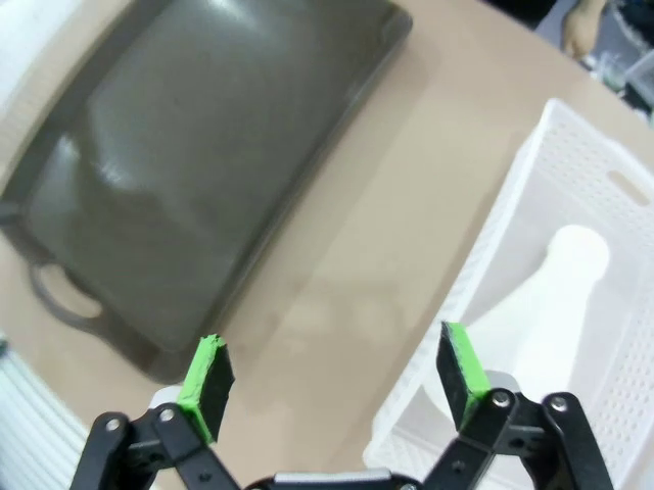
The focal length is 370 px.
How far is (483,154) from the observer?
11.73 inches

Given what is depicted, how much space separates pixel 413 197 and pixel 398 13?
0.179 meters

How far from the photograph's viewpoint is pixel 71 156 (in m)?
0.300

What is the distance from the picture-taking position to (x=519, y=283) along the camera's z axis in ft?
0.923

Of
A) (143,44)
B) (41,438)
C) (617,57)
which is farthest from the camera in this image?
(617,57)

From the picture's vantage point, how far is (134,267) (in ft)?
0.938

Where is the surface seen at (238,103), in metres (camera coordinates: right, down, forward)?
(-0.078, -0.133, 0.301)

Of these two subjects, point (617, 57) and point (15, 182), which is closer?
point (15, 182)

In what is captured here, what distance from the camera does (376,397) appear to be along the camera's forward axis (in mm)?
272

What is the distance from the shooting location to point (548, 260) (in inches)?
10.49

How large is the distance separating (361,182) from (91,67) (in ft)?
0.997

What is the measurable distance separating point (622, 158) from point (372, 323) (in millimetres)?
246

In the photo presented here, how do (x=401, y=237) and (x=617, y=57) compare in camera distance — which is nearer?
(x=401, y=237)

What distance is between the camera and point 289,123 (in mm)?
298

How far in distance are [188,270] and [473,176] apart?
25.0 cm

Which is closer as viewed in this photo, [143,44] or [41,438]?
[143,44]

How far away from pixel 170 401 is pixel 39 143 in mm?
348

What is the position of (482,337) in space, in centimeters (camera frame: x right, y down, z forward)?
(12.0, 6.4, 26.6)

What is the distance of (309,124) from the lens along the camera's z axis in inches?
11.73

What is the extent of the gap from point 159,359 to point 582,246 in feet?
1.177

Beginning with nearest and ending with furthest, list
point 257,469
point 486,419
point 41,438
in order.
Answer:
point 486,419 < point 257,469 < point 41,438

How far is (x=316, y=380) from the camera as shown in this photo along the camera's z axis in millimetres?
275

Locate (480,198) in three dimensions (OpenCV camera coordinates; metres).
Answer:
(0.130, -0.047, 0.293)
